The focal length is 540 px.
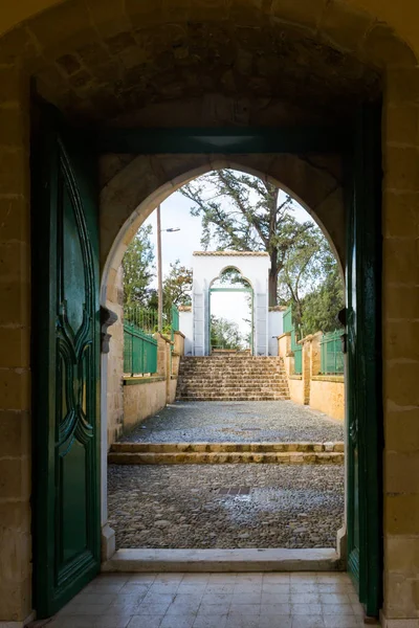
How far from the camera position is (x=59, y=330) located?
10.4 ft

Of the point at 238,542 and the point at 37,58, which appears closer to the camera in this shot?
the point at 37,58

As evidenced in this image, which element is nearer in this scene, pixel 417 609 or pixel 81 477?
pixel 417 609

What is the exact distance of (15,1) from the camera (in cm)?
268

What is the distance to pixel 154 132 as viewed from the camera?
3574 millimetres

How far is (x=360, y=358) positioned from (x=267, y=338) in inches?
768

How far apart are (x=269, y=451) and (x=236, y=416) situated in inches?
172

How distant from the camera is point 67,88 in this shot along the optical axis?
127 inches

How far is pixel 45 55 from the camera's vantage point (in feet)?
9.27

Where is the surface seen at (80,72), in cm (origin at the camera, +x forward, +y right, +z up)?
(314, -75, 139)

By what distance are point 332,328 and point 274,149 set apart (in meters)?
14.9

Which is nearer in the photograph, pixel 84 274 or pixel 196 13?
pixel 196 13

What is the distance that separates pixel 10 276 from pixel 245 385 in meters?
15.4

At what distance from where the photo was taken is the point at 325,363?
1249 cm

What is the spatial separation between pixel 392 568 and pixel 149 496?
3.54 metres

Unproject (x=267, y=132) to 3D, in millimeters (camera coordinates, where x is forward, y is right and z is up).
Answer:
(3529, 377, 1178)

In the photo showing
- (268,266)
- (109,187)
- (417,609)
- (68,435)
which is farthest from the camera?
(268,266)

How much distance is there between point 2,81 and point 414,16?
208 centimetres

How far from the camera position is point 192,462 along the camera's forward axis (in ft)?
24.7

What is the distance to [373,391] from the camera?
2844mm

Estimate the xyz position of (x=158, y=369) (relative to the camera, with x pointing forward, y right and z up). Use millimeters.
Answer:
(13594, -1269, -1400)

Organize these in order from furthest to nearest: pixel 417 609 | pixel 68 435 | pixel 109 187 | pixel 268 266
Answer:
pixel 268 266 → pixel 109 187 → pixel 68 435 → pixel 417 609

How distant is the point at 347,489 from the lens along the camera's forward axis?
3645mm
